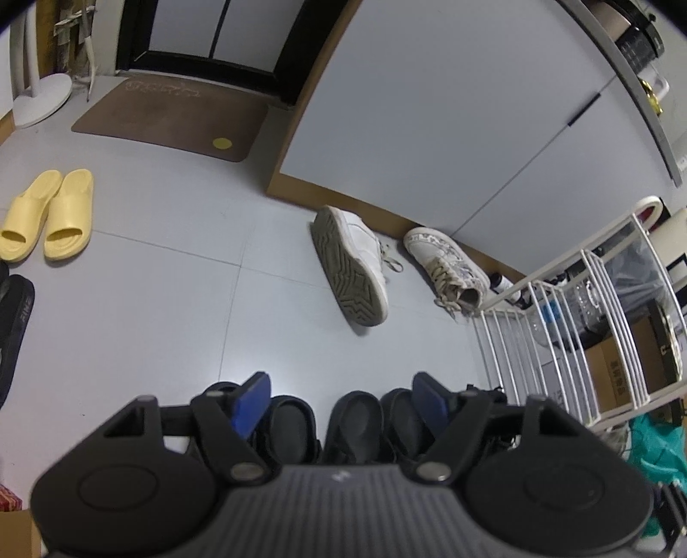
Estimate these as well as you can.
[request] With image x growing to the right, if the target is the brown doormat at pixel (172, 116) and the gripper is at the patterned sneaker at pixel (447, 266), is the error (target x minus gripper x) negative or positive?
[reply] Negative
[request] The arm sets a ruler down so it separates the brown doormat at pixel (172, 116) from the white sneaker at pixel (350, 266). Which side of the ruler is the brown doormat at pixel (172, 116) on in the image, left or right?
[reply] Left
